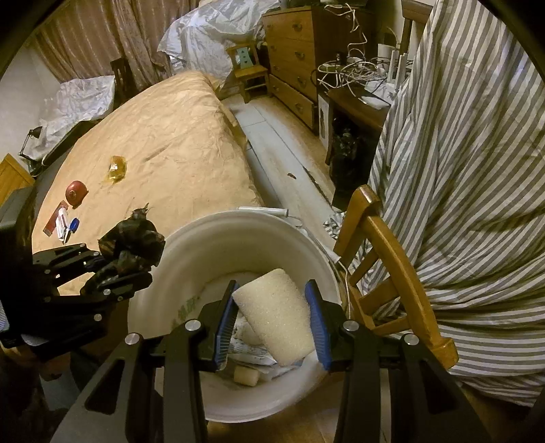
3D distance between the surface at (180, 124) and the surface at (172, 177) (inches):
9.8
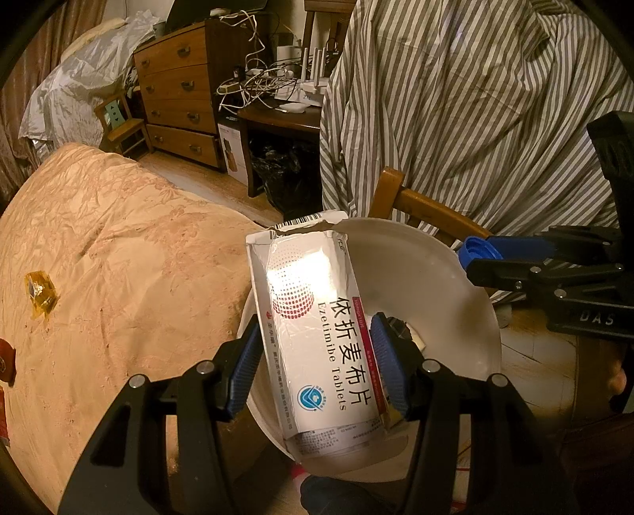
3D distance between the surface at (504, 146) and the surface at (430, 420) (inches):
25.6
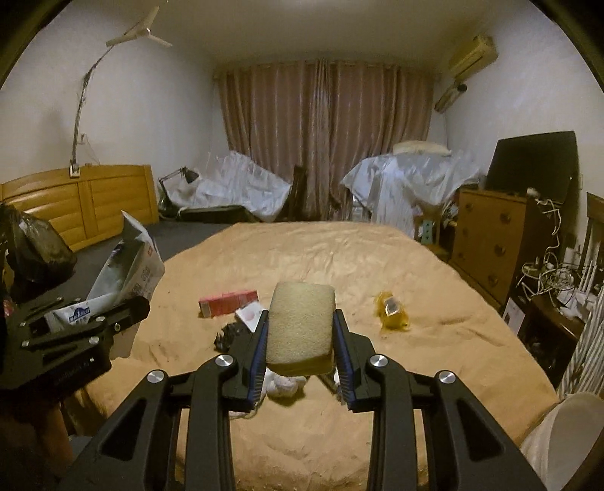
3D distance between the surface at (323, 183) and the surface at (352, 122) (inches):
32.2
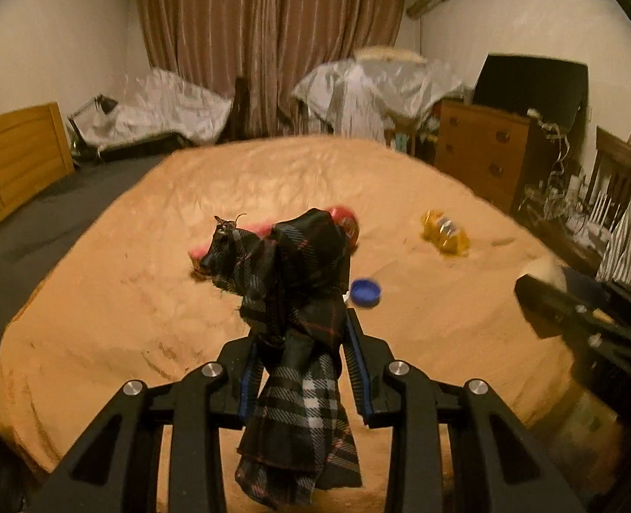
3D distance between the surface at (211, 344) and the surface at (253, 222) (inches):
11.7
